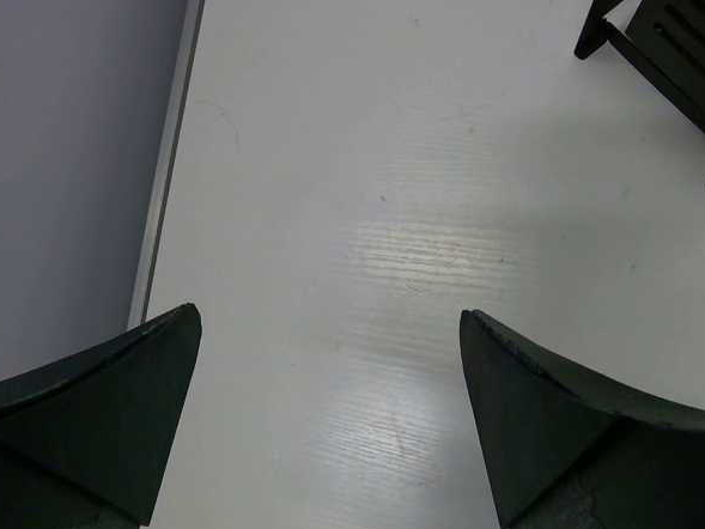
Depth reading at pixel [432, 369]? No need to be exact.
approx. 27 centimetres

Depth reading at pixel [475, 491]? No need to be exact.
approx. 25 centimetres

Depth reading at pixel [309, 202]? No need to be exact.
approx. 30 centimetres

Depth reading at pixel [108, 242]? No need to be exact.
approx. 34 centimetres

